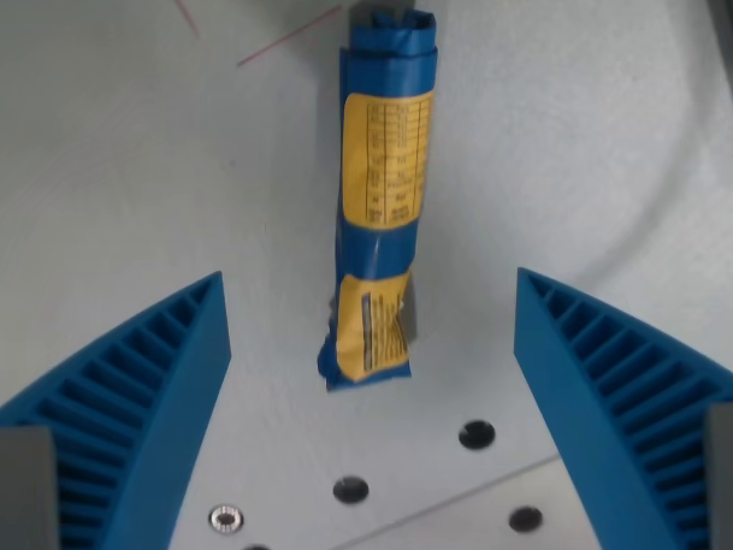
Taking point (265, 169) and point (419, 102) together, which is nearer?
point (419, 102)

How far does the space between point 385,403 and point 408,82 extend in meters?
0.162

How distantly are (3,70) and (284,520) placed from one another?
246 mm

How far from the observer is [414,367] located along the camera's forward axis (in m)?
0.342

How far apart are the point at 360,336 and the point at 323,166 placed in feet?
0.234

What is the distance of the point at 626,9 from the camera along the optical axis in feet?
0.906

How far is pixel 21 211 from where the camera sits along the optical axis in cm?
30.5

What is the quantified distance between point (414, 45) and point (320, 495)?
23.1 cm

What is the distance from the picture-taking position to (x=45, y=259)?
1.030ft

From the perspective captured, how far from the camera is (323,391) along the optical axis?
347 millimetres

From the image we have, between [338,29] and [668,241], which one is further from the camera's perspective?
[668,241]

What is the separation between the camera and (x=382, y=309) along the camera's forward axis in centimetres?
29.1

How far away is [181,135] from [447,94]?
10.7cm

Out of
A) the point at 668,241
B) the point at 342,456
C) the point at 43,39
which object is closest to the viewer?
the point at 43,39

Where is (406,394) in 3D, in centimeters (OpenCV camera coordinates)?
(1.9, 5.7, 34.8)

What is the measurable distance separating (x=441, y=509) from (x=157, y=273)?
0.616 ft

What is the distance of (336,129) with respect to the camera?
0.961 ft

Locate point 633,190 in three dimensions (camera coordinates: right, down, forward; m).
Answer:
(0.113, -0.036, 0.307)

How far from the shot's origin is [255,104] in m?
0.288

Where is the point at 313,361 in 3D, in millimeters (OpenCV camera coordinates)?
(-25, 41, 339)

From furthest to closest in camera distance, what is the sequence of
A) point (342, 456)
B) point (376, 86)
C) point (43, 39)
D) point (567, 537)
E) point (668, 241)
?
point (567, 537) → point (342, 456) → point (668, 241) → point (43, 39) → point (376, 86)

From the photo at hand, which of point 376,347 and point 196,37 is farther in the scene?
point 376,347

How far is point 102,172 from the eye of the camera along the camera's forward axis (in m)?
0.299
